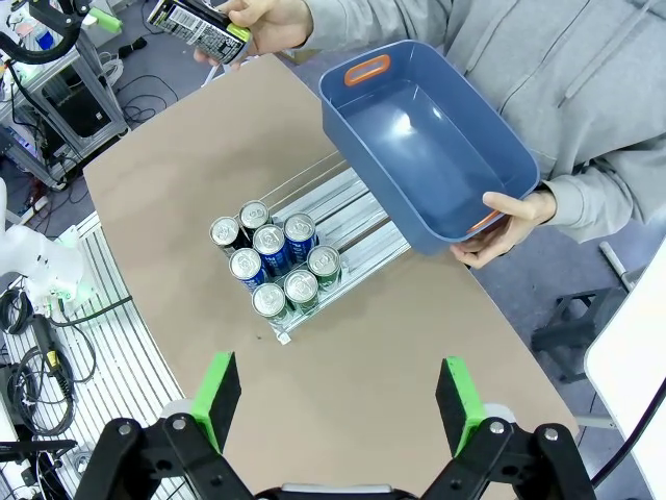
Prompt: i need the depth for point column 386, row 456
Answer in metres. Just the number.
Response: 0.613

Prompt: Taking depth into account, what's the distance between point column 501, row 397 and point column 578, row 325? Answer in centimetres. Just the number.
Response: 88.1

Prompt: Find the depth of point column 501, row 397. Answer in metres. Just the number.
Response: 0.640

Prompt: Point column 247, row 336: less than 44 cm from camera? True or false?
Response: False.

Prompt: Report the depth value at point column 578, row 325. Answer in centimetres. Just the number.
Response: 123.9

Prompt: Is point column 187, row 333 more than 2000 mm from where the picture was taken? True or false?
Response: False.

